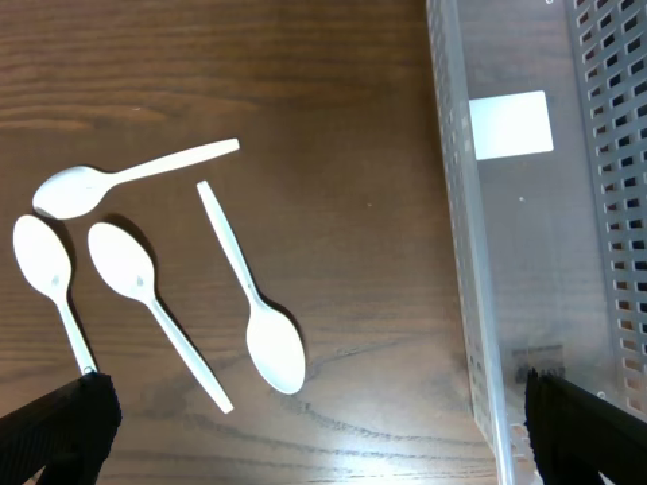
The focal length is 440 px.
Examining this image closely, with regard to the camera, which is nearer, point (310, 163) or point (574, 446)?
point (574, 446)

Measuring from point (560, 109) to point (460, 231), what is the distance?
0.126 metres

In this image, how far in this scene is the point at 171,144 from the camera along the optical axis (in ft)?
1.092

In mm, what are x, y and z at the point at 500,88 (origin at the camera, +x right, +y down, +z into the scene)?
(131, -114, 324)

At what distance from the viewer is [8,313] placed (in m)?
0.332

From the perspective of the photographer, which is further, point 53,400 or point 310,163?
point 310,163

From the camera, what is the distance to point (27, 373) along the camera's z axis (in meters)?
0.330

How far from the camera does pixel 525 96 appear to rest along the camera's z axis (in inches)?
12.73

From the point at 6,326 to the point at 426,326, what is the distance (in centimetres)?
32.1

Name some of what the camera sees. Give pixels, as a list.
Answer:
- clear container (515, 270)

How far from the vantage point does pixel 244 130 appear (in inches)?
13.03

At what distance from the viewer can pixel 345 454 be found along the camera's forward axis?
1.043 ft

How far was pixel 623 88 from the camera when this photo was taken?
0.279 meters

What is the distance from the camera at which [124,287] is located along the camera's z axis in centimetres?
32.2

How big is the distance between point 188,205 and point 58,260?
106mm

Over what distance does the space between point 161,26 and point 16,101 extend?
130mm

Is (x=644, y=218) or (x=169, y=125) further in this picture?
(x=169, y=125)

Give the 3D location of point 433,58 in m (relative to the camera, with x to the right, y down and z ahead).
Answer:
(0.081, -0.137, 0.326)
